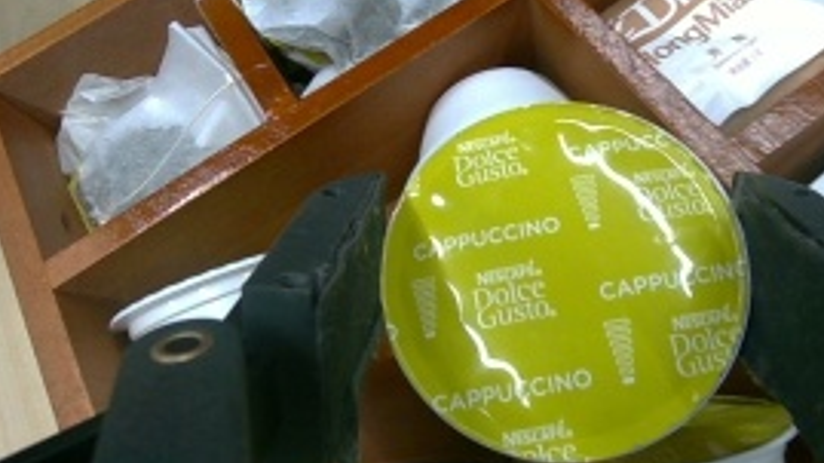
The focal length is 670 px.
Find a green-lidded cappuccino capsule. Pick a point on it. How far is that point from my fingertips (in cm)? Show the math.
Where the fingertips would meet: pixel (550, 212), depth ≈ 11.2 cm
Green-lidded cappuccino capsule: pixel (562, 280), depth ≈ 8.8 cm
Ahead = object depth - fingertip depth = 8.8 - 11.2 = -2.4 cm
Right of the fingertips ≈ 0.0 cm
Down from the fingertips ≈ 0.8 cm
Distance = sqrt(ahead^2 + right^2 + down^2) = sqrt((-2.4)^2 + 0.0^2 + 0.8^2) = 2.5 cm
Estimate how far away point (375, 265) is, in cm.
9.1
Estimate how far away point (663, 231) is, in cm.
8.9
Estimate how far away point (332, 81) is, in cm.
14.6
